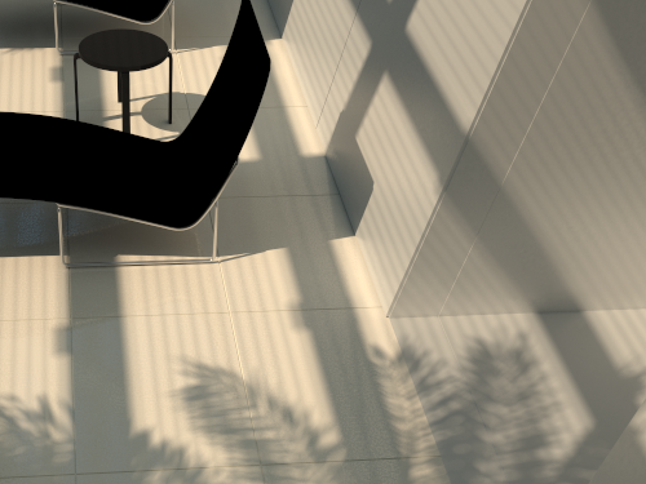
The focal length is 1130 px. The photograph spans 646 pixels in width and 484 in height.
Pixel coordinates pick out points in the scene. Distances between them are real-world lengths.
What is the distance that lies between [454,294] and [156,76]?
3.15 metres

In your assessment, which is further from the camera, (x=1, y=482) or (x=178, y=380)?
(x=178, y=380)

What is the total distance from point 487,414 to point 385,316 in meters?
0.85

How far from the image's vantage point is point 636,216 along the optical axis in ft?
19.3

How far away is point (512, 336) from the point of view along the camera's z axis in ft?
19.4

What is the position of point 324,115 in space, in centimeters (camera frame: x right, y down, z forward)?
(0, -79, 745)

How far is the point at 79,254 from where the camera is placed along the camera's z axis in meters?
6.15

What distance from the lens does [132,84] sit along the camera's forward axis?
792cm

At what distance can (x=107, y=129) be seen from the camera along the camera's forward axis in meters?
6.64

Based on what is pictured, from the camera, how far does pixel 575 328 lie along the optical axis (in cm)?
601

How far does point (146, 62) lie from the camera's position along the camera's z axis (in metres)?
7.02

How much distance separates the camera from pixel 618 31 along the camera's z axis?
5.28 m

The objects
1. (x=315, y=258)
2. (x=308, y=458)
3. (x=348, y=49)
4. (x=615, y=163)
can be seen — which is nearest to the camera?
(x=308, y=458)

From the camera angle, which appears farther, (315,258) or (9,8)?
(9,8)

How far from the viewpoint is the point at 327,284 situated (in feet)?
20.1

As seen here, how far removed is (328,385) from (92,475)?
127cm

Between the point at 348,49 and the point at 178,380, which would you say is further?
the point at 348,49

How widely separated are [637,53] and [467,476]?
2.02 meters

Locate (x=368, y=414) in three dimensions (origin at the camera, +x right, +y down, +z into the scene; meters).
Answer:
(0.22, 0.81, 5.27)

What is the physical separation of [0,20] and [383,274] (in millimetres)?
4184

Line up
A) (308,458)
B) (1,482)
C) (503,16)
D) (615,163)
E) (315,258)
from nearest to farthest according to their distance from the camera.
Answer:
(1,482) → (308,458) → (503,16) → (615,163) → (315,258)

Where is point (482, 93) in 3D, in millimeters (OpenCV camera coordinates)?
(703, -646, 5350)

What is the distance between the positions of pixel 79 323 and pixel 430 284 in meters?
1.80
